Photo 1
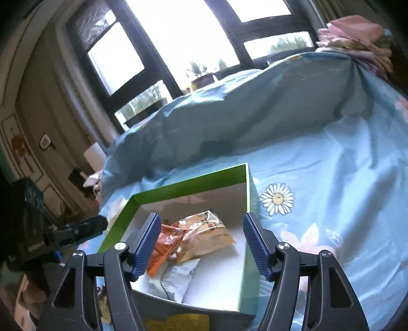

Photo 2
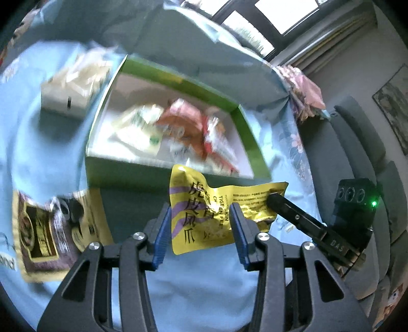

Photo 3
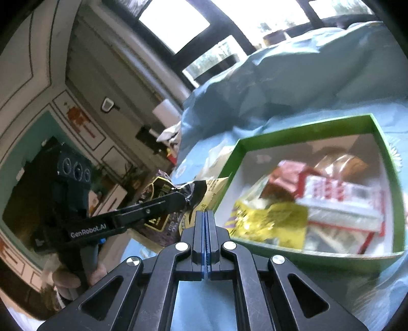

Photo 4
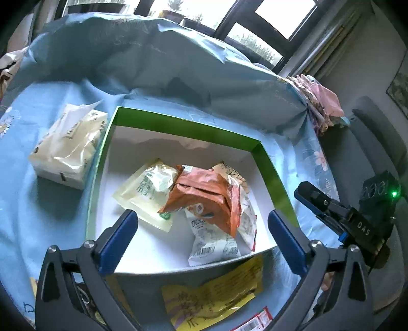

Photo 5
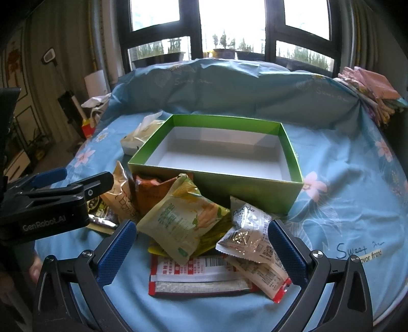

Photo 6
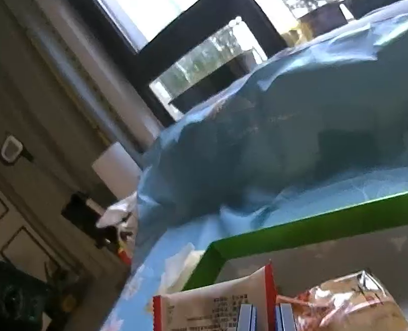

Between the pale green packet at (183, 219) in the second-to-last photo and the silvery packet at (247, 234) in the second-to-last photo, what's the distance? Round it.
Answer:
0.08m
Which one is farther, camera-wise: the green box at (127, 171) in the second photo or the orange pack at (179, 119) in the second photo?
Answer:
the orange pack
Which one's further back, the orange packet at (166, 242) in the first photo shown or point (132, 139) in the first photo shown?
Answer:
point (132, 139) in the first photo shown
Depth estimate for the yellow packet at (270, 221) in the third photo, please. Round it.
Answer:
0.17m
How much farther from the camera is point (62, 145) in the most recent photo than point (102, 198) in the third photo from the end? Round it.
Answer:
1.43m
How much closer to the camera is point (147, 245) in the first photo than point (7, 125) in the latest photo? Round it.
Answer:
1.64m
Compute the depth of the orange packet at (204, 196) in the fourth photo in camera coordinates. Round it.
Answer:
0.17m
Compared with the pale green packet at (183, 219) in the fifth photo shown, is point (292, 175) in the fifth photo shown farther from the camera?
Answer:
yes
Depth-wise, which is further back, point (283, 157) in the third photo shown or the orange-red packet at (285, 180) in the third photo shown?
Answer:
point (283, 157) in the third photo shown
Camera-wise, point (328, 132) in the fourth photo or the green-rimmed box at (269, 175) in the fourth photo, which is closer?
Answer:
the green-rimmed box at (269, 175) in the fourth photo
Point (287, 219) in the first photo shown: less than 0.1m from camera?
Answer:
no
